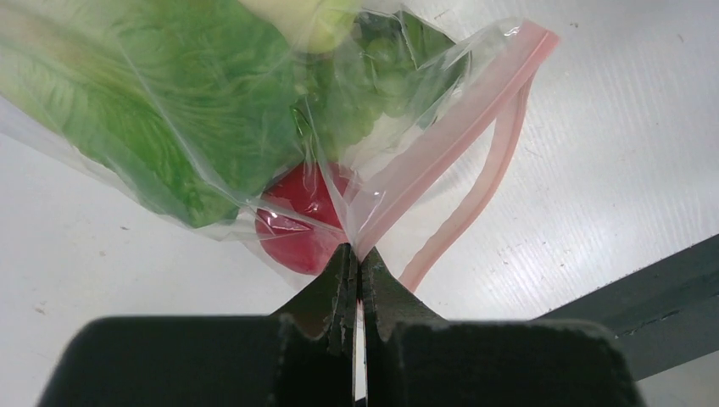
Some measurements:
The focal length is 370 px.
Along the optical axis, the spot at pixel <31, 356> lies beyond the spot at pixel <188, 218> by 0.088 meters.
The bag at <254, 110> and the apple at <301, 225> sit about 0.088 meters from each other.
Of the apple at <301, 225> and the spot at pixel <544, 301>, the more distant from the viewpoint is the spot at pixel <544, 301>.
